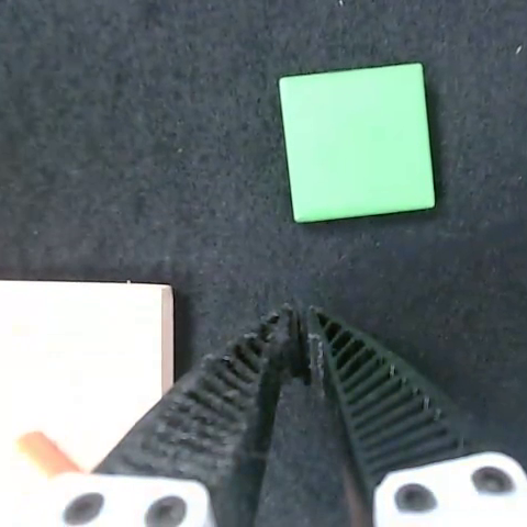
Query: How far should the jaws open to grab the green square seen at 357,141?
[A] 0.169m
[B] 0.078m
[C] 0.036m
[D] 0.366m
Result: [C]
